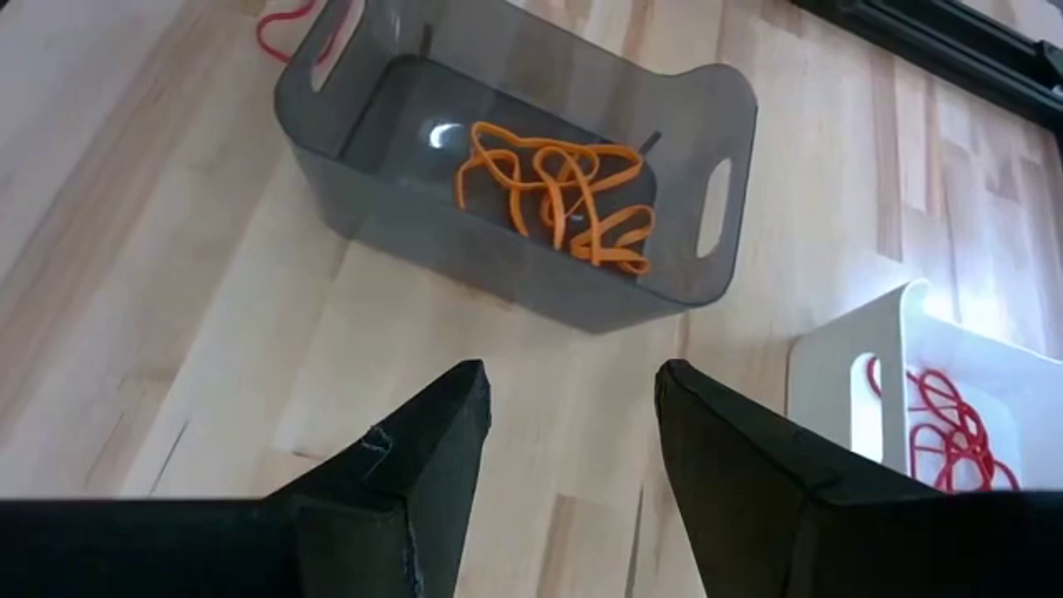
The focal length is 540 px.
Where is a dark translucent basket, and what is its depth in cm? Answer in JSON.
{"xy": [452, 63], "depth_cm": 31.3}
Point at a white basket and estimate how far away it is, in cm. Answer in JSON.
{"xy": [1009, 381], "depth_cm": 33.5}
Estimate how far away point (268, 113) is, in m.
0.276
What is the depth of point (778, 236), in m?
0.352
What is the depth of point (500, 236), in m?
0.207
